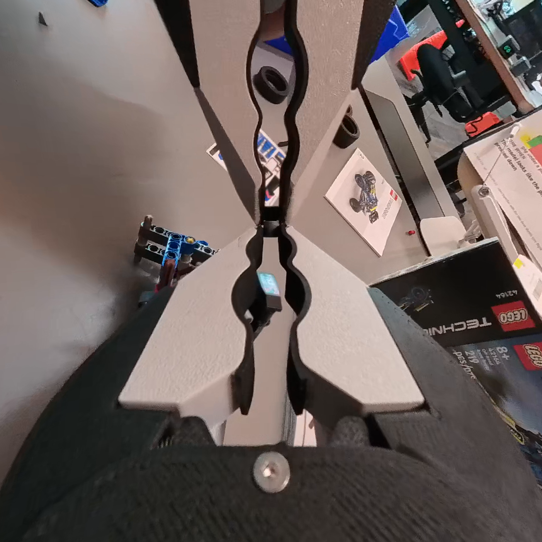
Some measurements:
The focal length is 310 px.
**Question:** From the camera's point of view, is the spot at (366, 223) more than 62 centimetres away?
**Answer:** no

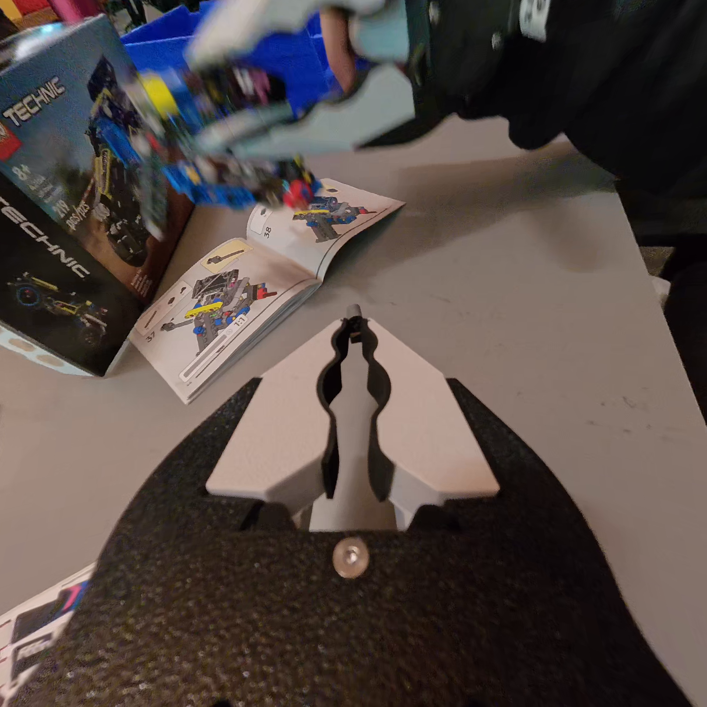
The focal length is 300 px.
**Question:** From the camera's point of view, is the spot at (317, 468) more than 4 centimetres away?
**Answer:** yes

